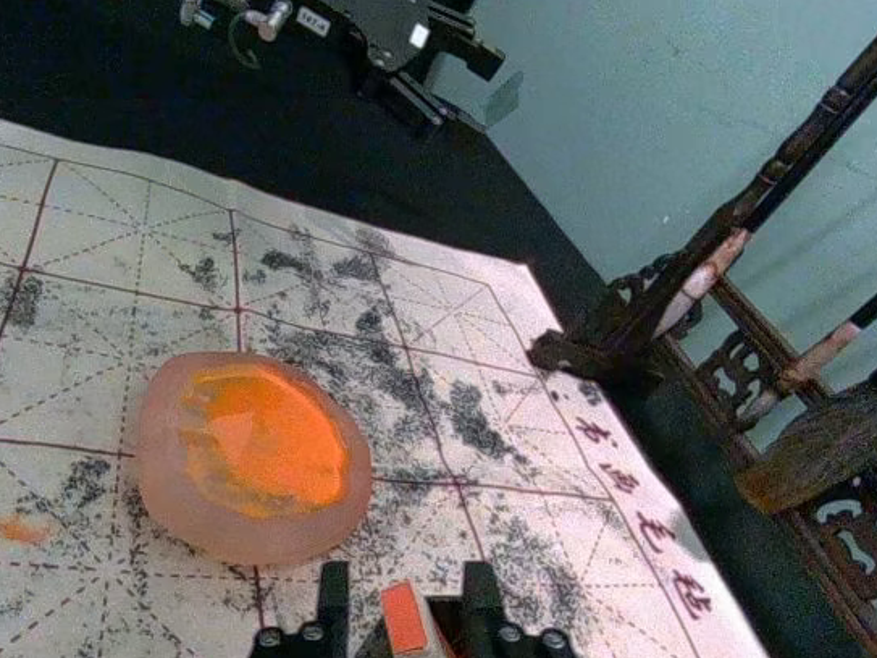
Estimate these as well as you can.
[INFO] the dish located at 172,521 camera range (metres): 0.216
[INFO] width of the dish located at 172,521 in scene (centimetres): 9.3
